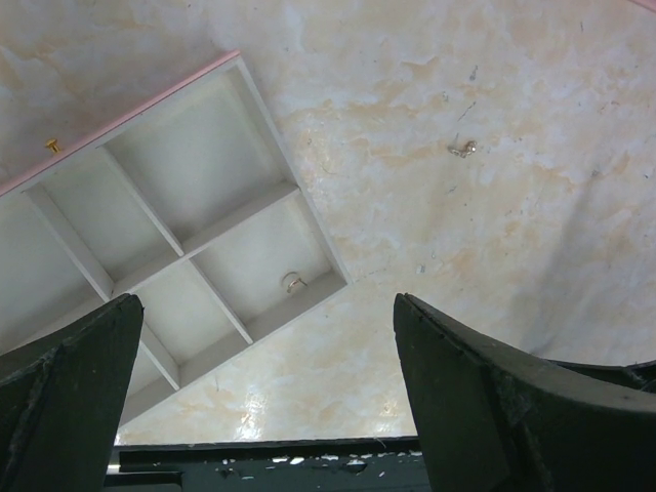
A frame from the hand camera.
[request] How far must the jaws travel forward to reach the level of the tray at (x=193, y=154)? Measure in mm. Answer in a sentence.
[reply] In the pointing direction, the distance still to close between the jaws and the tray is 133 mm.
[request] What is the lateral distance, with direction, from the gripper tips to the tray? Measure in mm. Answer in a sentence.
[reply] I need to move sideways to line up with the tray, and the move is 44 mm left.
